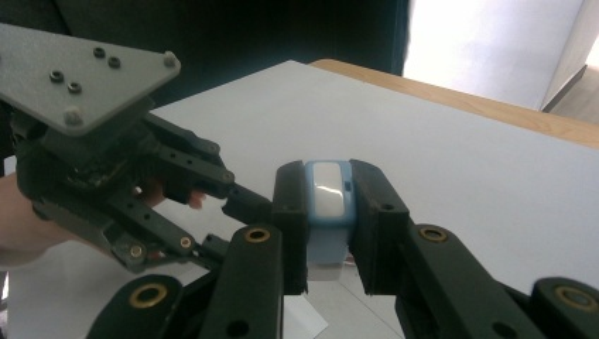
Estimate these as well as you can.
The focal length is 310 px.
Input: How distant is the spot at pixel x=478, y=195 from the spot at pixel x=304, y=45?
[a] 162 in
[b] 92 in
[c] 53 in
Output: [c]
Input: which one closer to camera, the spot at pixel x=406, y=51 or the pale-blue rounded plastic case at pixel x=328, y=212?
[a] the pale-blue rounded plastic case at pixel x=328, y=212
[b] the spot at pixel x=406, y=51
Output: [a]
Input: Please verify whether the lens is less than 6 in from the spot at pixel x=478, y=195.
[a] Yes
[b] No
Output: [b]
Input: Between the spot at pixel x=451, y=127 and the spot at pixel x=304, y=45, how much farther out is the latter?
[a] 60 in
[b] 31 in
[c] 43 in
Output: [c]
Input: the depth at the spot at pixel x=120, y=243?
[a] 6 in
[b] 4 in
[c] 8 in
[d] 3 in
Output: [a]
Input: Report the point-to-point distance between the pale-blue rounded plastic case at pixel x=328, y=212 and the spot at pixel x=336, y=54.
[a] 63 in
[b] 122 in
Output: [a]
